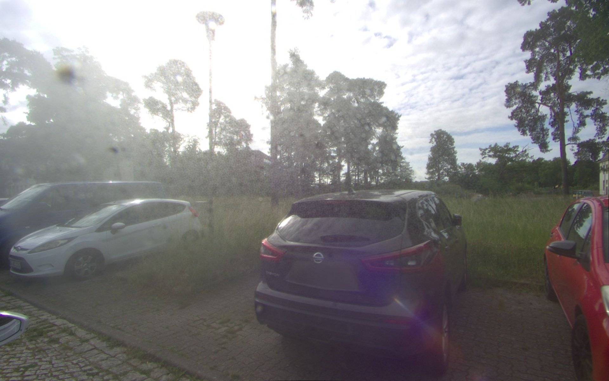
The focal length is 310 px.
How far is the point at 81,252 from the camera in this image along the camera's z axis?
5958mm

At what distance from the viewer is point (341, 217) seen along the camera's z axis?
290cm

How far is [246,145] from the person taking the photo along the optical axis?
6800cm

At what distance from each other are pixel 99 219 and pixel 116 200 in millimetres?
1144

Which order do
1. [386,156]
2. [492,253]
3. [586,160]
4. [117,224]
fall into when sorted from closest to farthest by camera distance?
[492,253] → [117,224] → [586,160] → [386,156]

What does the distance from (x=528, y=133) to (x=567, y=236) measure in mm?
42817

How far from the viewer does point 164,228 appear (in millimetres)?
7485

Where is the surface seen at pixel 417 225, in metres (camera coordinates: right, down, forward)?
(0.98, 0.24, 2.70)

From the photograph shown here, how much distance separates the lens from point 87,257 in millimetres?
6031

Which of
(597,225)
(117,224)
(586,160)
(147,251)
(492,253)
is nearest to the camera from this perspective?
(597,225)

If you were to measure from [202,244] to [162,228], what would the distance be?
5.99ft

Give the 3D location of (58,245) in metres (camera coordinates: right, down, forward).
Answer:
(-4.55, 0.88, 5.76)

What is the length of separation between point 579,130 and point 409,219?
44.0 metres

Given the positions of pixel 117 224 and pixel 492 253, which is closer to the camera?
pixel 492 253

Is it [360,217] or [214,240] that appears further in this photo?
[214,240]

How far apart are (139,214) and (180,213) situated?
1.11 m

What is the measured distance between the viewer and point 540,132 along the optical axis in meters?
37.7

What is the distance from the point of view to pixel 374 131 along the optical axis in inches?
2055

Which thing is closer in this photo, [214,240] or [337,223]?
[337,223]

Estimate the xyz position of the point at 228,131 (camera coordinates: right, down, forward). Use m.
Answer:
(-17.28, -14.03, 70.66)

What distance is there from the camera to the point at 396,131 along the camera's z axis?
4690cm

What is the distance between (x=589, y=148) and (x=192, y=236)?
136 ft

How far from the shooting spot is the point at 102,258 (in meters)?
6.40
